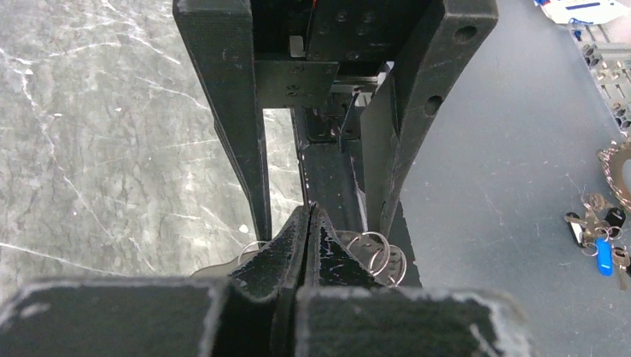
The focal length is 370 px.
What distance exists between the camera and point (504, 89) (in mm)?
550

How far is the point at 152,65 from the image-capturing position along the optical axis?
48.8 centimetres

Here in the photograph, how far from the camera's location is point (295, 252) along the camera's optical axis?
9.7 cm

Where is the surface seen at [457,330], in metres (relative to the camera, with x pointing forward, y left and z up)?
(0.031, -0.012, -0.013)

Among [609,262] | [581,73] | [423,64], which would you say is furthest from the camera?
[581,73]

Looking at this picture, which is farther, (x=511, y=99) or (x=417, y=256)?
(x=511, y=99)

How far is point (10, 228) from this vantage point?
0.393 meters

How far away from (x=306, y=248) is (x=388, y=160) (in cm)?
7.8

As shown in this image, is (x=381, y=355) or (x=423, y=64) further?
(x=423, y=64)

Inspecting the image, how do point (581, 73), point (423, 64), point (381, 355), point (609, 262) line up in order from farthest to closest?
point (581, 73) → point (609, 262) → point (423, 64) → point (381, 355)

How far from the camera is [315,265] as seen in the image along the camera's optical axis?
8.8 cm

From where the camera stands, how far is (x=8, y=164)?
41.8 centimetres

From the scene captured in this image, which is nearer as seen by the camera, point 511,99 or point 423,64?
point 423,64

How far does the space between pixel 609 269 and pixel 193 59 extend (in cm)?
55.8

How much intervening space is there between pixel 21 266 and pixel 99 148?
0.470ft

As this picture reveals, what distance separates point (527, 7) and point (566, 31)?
0.080 meters

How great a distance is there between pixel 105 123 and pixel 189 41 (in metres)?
0.400

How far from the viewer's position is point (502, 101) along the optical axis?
0.540m

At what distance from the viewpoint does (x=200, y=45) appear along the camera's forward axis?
0.114 m

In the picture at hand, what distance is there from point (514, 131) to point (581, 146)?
10.8 centimetres

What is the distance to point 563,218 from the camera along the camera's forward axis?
48.0cm

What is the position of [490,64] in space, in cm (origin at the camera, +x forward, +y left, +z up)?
(56.5, -27.6, 17.9)

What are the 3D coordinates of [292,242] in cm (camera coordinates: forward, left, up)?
(10.4, 0.6, -1.8)
